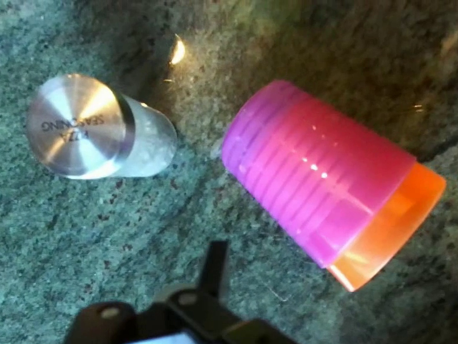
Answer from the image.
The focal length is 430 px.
the metal lid width (real) ... 46 mm.
